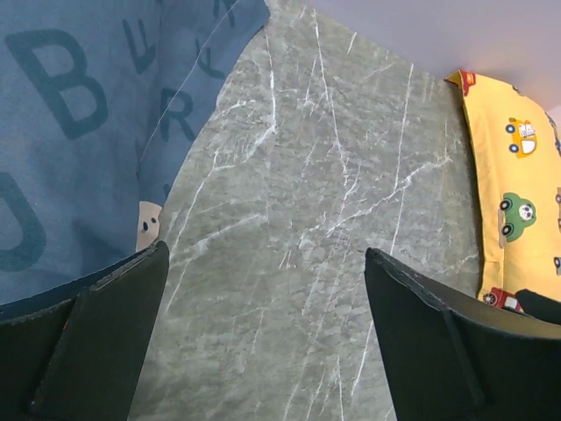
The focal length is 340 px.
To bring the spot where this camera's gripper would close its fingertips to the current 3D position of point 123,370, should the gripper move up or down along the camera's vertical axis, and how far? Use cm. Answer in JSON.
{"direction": "down", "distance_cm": 3.3}

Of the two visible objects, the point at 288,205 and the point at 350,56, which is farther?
the point at 350,56

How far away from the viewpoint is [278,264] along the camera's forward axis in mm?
424

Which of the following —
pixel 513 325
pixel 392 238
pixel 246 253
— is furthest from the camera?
pixel 392 238

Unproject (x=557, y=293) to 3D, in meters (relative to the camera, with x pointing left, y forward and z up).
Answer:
(-0.460, 0.560, -0.133)

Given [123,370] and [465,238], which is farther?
[465,238]

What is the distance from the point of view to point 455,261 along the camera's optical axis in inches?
23.33

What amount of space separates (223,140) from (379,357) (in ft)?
1.158

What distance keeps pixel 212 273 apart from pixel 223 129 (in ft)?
0.595

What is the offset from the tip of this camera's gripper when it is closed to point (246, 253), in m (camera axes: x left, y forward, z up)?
(0.033, 0.258, -0.030)

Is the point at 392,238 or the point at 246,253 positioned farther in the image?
the point at 392,238

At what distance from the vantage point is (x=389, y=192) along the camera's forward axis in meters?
0.556

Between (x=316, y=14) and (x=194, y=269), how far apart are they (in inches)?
18.98

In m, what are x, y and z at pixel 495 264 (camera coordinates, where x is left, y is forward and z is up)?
(-0.379, 0.595, -0.090)

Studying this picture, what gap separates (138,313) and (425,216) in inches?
21.80

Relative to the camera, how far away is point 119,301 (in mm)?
107

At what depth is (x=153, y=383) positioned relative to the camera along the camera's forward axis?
325 mm

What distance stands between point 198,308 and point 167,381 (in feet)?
0.242

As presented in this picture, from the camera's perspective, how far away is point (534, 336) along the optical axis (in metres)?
0.057

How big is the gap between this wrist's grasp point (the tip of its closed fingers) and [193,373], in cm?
25.5

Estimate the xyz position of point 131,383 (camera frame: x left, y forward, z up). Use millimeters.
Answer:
(51, 117, -59)

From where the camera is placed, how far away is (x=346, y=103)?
22.18 inches

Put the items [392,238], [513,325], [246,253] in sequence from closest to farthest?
[513,325] → [246,253] → [392,238]

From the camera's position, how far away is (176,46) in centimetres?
38.0

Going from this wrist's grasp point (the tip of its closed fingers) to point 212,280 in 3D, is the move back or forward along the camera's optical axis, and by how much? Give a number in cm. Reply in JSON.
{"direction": "forward", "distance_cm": 22.9}

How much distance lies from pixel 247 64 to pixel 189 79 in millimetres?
114

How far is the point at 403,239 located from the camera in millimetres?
544
